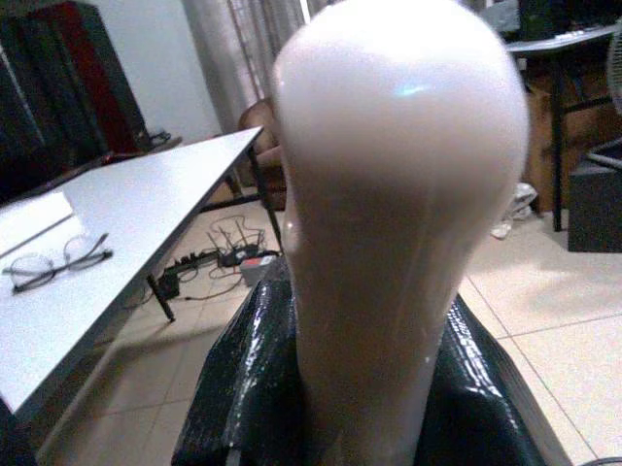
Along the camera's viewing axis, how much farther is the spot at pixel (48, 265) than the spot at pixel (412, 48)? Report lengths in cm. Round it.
49 centimeters
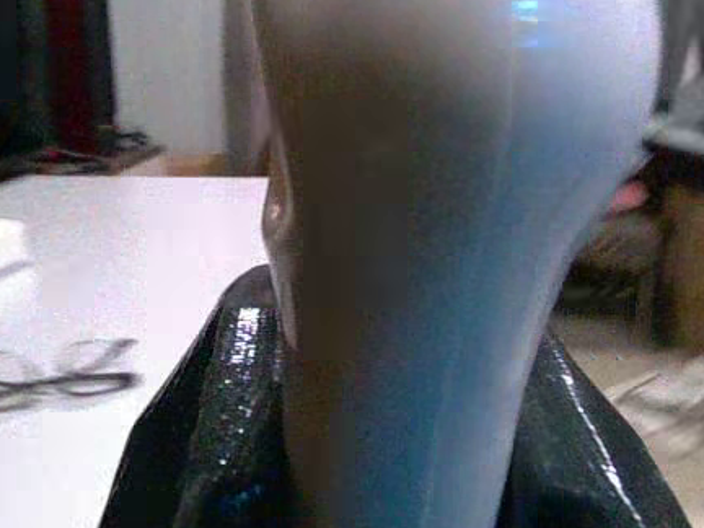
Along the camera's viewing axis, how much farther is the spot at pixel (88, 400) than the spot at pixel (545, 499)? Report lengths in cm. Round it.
43 centimeters
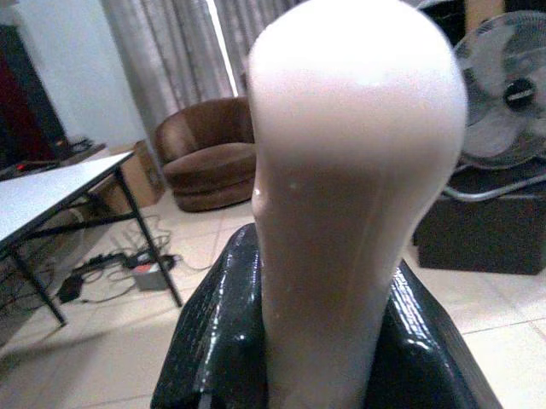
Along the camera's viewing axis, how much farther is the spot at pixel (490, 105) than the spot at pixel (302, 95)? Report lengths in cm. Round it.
89 centimeters
